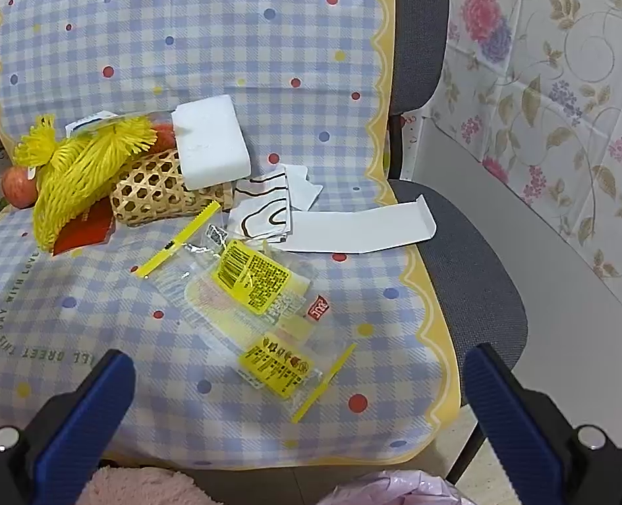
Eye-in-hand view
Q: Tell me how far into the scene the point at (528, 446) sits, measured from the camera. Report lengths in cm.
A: Around 7.2 cm.
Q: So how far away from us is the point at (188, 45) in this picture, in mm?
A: 457 mm from the camera.
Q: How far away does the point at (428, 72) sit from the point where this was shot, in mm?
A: About 511 mm from the camera.
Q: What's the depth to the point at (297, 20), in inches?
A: Its depth is about 18.3 in.
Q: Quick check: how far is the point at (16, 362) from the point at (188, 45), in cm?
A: Around 42.0 cm.
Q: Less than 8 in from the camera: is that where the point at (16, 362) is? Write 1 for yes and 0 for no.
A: 0
